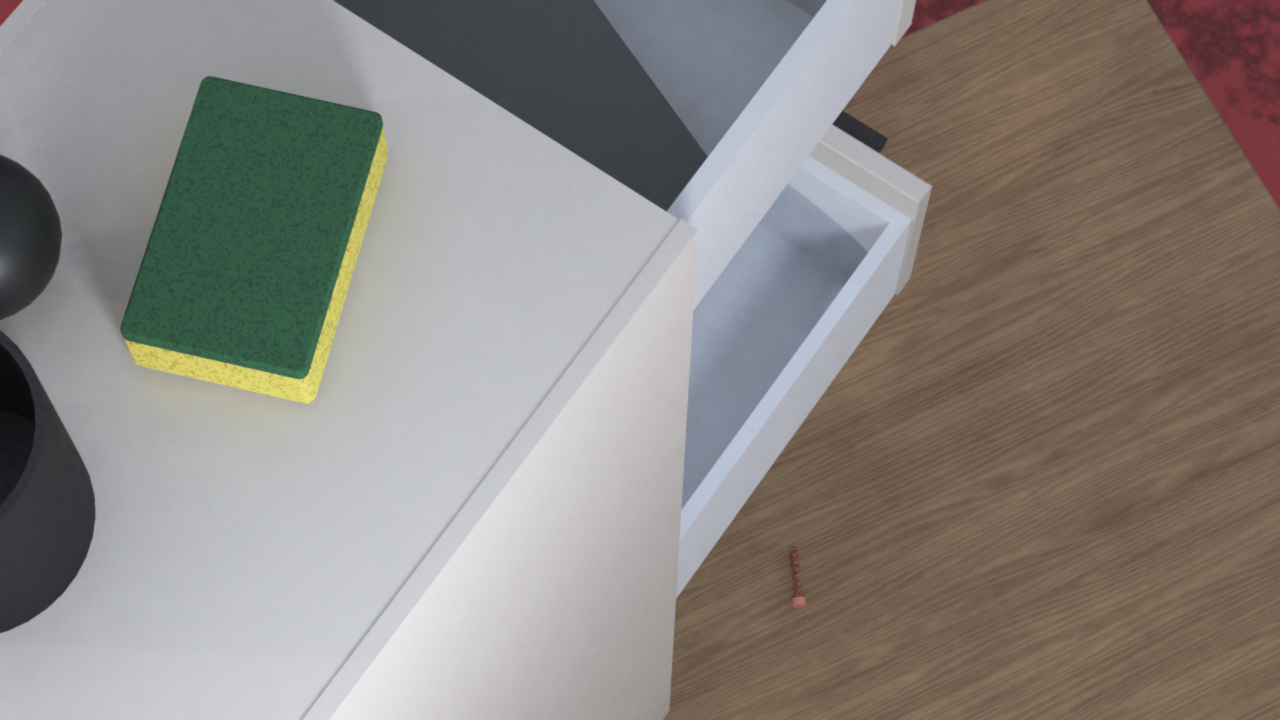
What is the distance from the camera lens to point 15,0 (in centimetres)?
259.5

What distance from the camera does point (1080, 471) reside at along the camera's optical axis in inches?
63.33

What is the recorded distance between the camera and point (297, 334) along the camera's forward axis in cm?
90.2

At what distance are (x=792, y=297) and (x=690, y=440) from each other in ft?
0.322

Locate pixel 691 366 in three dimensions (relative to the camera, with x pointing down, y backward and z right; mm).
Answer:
(3, -1482, 27)

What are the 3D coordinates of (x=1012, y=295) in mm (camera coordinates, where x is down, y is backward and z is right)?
(-38, -1648, 219)

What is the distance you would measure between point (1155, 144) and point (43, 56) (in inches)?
34.74

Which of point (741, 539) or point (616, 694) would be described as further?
point (741, 539)

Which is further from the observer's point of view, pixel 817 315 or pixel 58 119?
pixel 817 315

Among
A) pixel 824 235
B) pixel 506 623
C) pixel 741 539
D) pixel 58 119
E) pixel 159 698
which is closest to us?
pixel 159 698

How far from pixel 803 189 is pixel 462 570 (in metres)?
0.554

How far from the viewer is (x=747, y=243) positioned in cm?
150.8

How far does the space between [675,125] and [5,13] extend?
1662 mm

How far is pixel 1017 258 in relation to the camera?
1657 mm

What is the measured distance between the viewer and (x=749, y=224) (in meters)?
1.077

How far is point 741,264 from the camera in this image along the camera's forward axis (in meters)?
1.503

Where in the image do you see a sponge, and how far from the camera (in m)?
[256,239], 0.914 m

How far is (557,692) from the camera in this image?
1.215m
